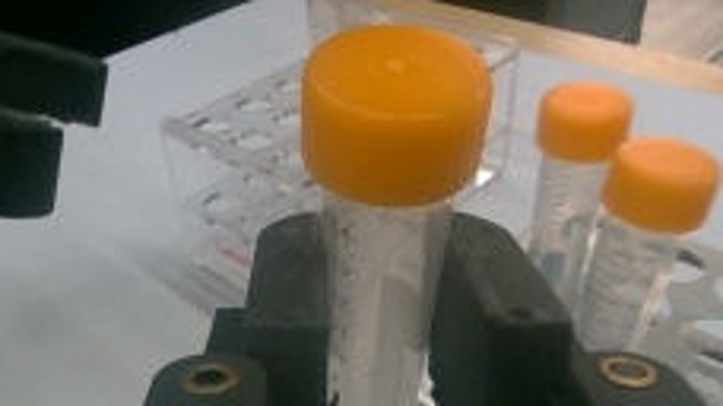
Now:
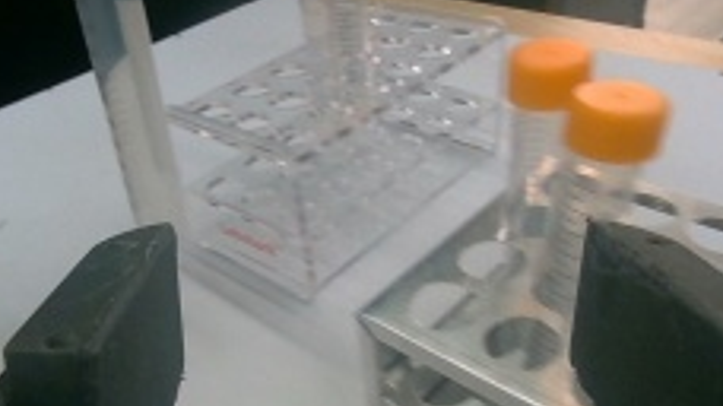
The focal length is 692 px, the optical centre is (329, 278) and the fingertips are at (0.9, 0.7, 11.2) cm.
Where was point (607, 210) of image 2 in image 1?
[642, 270]
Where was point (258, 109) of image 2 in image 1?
[260, 125]
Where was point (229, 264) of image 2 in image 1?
[224, 285]
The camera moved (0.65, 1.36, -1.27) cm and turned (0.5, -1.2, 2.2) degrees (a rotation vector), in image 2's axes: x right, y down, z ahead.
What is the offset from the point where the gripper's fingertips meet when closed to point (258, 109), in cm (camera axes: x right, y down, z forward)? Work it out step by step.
In image 1: (260, 125)
Lens distortion: small
Without the rotation = (260, 125) rotated by (-0.5, 1.2, -2.2) degrees = (269, 134)
Parallax in y = 134 - 109 = 25 px
Pixels from centre = 134 - 278 = -144 px
Depth = (focal length · move down - pixels from centre · move ahead) / parallax = (692 · 1.36 - (-144) · (-1.27)) / 25 = (941.12 - 182.88) / 25 = 758.24 / 25 = 30.3 cm
Right of the camera = (x - centre x) · depth / focal length = (258 - 329) · 30.3 / 692 = -3.1 cm
Down from the camera = (y - centre y) · depth / focal length = (109 - 278) · 30.3 / 692 = -7.4 cm
From the fingertips = (right, down, depth) - fingertips = (-3.1, -7.4, 30.3) - (0.9, 0.7, 11.2) = (-4.0, -8.1, 19.1) cm
Between the fingers? no
